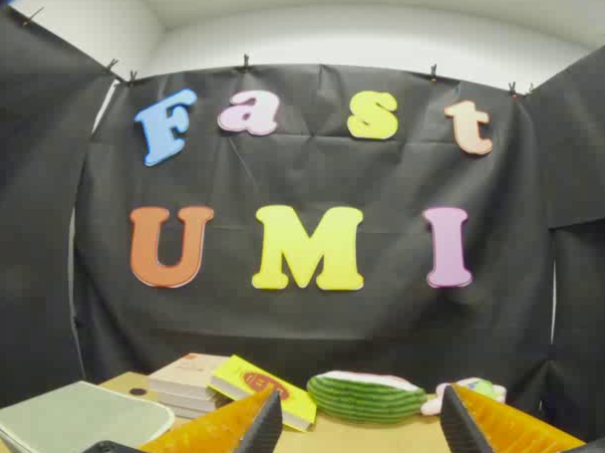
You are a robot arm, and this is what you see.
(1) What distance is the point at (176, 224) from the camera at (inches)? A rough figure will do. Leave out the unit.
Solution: 44
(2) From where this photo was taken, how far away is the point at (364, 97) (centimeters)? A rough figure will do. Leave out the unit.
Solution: 117
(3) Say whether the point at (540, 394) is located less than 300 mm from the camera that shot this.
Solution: No.
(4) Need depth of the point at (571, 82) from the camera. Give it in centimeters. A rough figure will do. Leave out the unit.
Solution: 79
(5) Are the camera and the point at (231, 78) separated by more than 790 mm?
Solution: Yes.
